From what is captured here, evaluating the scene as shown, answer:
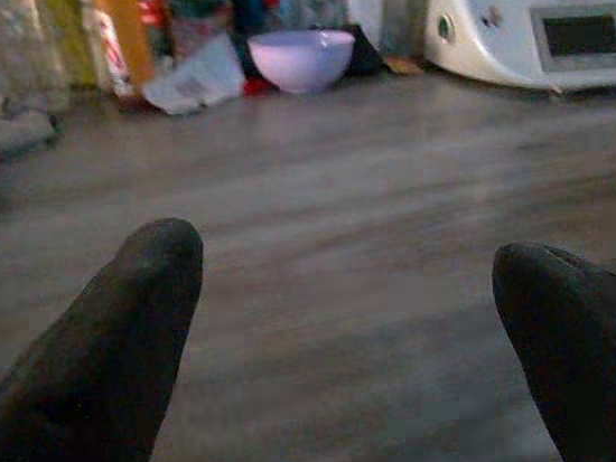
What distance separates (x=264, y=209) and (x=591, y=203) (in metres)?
0.221

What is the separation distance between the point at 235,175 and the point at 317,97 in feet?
0.699

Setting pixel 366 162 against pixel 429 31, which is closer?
pixel 366 162

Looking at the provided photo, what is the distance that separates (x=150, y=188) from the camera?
35.3cm

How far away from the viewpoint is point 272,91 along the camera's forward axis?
0.572 m

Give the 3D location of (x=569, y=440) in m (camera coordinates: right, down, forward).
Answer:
(0.042, 0.034, 0.073)

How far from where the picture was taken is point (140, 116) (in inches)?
19.81

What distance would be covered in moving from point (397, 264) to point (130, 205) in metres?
0.197

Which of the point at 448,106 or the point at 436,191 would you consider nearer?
the point at 436,191

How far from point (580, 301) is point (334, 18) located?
2.145 ft

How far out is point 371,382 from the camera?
0.613 ft

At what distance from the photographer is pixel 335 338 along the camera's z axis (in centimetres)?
20.8

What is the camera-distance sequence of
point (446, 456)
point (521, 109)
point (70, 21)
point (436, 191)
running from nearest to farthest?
point (446, 456), point (436, 191), point (521, 109), point (70, 21)

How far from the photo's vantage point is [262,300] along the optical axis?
0.766 feet

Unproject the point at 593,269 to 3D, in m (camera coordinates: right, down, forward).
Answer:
(0.050, 0.007, 0.079)

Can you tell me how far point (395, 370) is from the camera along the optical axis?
7.50 inches

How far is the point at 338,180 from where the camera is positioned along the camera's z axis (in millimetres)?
348

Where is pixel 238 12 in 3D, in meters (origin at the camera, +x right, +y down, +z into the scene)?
(-0.093, -0.290, 0.604)

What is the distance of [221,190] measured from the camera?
1.126ft

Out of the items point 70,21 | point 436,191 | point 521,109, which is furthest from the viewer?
point 70,21

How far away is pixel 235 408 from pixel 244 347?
1.27 inches

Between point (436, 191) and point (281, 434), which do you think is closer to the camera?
point (281, 434)

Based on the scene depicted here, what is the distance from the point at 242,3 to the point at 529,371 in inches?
24.62
